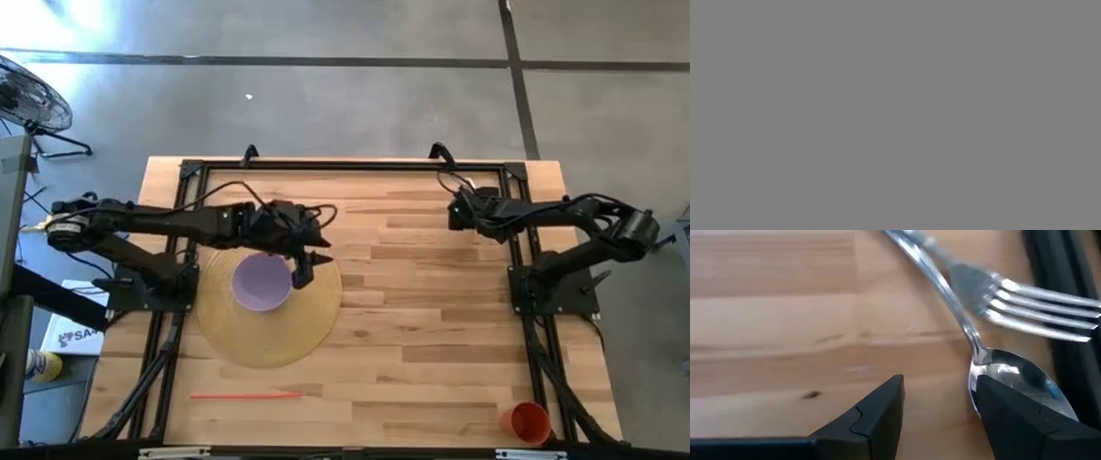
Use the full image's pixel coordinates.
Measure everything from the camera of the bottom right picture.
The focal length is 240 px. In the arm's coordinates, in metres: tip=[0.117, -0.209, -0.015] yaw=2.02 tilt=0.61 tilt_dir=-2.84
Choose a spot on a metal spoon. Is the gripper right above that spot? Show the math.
Metal spoon: at (1013, 379)
Going straight down, the gripper lands at: (940, 385)
Error right in the picture ≈ 0.032 m
Error up in the picture ≈ 0.002 m
Picture right, in the arm's axes = (cos(yaw), sin(yaw)) = (cos(2.02), sin(2.02)) = (-0.434, 0.901)
Picture up, in the arm's axes = (-sin(yaw), cos(yaw)) = (-0.901, -0.434)
Move = error right × picture right + error up × picture up = 0.032 × (-0.434, 0.901) + 0.002 × (-0.901, -0.434) = (-0.016, 0.028) m
Target = tip + move = (0.117, -0.209) + (-0.016, 0.028) = (0.101, -0.181) m
Length of the move = √((-0.016)² + 0.028²) = 0.032 m
Lined up (within 0.02 m)? 0.032 ≥ 0.02, so no
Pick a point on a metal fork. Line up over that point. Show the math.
Metal fork: at (1034, 305)
Going straight down, the gripper lands at: (940, 385)
Error right in the picture ≈ 0.046 m
Error up in the picture ≈ 0.039 m
Picture right, in the arm's axes = (cos(yaw), sin(yaw)) = (cos(2.02), sin(2.02)) = (-0.434, 0.901)
Picture up, in the arm's axes = (-sin(yaw), cos(yaw)) = (-0.901, -0.434)
Move = error right × picture right + error up × picture up = 0.046 × (-0.434, 0.901) + 0.039 × (-0.901, -0.434) = (-0.055, 0.025) m
Target = tip + move = (0.117, -0.209) + (-0.055, 0.025) = (0.062, -0.184) m
Length of the move = √((-0.055)² + 0.025²) = 0.060 m
Already lined up (within 0.02 m)? 0.060 ≥ 0.02, so no
